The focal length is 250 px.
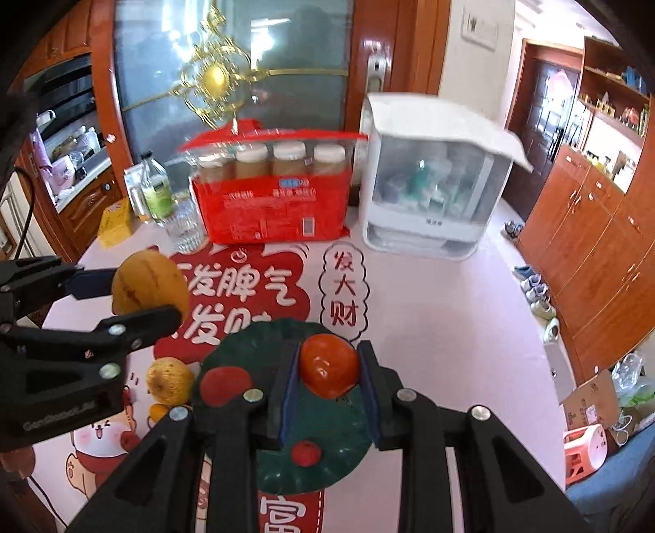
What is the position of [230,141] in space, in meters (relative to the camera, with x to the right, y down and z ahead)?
(-0.162, -0.234, 0.346)

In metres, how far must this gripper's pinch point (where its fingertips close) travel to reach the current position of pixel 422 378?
0.261

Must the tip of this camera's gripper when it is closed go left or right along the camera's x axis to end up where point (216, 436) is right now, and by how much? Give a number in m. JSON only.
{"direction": "left", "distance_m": 0.034}

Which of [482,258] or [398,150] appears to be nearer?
[398,150]

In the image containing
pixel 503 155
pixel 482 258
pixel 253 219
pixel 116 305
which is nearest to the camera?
pixel 116 305

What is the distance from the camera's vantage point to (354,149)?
0.395 metres

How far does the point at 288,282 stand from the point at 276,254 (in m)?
0.077

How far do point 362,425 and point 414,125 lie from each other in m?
0.403

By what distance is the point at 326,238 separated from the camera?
496 millimetres

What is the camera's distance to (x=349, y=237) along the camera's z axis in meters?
0.518

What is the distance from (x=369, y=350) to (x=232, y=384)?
20.7 cm

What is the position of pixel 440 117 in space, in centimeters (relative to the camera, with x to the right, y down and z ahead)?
(16.8, -24.6, 28.7)

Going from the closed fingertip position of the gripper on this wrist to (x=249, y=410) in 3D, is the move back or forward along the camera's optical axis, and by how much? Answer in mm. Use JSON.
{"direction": "back", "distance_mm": 59}

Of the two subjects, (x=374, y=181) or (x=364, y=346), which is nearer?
(x=364, y=346)

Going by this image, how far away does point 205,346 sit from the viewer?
0.342 meters

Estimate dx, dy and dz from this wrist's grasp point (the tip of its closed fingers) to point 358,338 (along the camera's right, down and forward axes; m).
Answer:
(0.044, 0.047, 0.239)

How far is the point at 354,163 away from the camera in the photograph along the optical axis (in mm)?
421

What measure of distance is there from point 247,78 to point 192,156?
0.752 ft

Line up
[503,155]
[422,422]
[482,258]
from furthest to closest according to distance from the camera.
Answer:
[482,258] → [503,155] → [422,422]

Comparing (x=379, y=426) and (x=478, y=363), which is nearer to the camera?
(x=379, y=426)

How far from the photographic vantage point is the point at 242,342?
0.329m

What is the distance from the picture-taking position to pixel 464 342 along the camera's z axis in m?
0.365

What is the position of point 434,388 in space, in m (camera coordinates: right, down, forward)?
(0.153, 0.153, 0.317)

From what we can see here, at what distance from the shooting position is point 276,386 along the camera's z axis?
8.4cm

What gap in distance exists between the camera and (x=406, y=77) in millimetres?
355

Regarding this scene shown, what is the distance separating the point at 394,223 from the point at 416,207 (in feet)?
0.161

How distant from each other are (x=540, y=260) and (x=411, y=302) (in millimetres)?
1801
